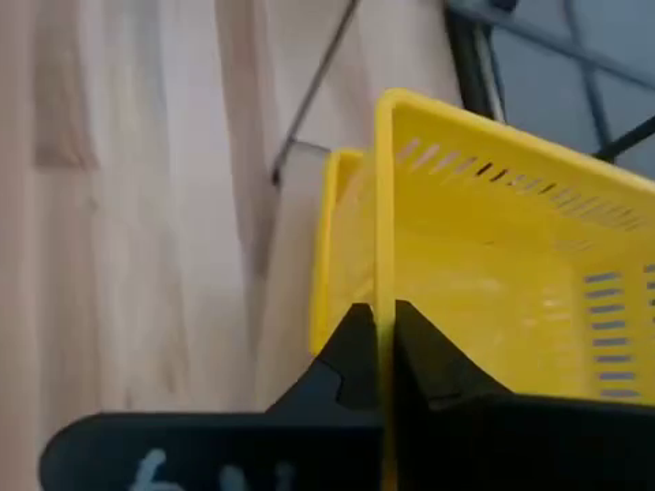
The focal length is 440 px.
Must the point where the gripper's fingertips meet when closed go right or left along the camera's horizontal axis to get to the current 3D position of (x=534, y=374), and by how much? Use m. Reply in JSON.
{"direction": "right", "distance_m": 0.079}

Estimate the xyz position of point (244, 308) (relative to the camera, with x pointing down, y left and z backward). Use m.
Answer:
(0.045, 0.058, -0.310)

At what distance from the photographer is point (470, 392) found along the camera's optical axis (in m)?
0.063

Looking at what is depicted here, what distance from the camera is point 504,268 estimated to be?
0.648 ft

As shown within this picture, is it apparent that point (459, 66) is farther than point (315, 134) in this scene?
Yes

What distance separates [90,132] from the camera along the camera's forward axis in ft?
0.979

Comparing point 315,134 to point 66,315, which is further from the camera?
point 315,134

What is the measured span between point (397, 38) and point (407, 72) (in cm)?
3.4

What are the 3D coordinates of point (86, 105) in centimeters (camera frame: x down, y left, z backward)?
(-9.6, 16.6, -30.1)

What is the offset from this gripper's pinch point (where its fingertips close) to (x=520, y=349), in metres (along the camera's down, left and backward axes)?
(0.026, -0.074, -0.080)

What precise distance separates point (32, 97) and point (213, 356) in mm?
212

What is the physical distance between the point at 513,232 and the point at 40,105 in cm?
30.4

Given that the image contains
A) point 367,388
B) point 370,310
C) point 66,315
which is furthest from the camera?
point 66,315

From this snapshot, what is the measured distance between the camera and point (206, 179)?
319 mm

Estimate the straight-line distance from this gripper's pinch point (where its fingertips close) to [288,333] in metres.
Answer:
0.168

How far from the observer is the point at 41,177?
0.283 meters

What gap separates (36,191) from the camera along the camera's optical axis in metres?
0.281

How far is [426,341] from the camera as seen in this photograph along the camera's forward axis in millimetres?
82

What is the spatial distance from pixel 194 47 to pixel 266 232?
0.504ft

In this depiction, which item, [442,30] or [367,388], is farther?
[442,30]

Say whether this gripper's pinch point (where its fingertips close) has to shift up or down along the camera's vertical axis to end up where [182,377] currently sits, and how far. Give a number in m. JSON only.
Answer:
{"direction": "down", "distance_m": 0.068}

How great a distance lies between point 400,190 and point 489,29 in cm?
34.7

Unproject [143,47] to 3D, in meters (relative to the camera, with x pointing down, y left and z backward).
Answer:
(-0.146, 0.135, -0.322)

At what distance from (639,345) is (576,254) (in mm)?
46

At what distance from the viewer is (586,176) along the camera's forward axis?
0.528 feet

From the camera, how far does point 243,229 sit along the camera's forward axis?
32.0 centimetres

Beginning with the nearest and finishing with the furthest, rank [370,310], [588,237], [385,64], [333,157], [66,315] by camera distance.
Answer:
[370,310], [588,237], [333,157], [66,315], [385,64]
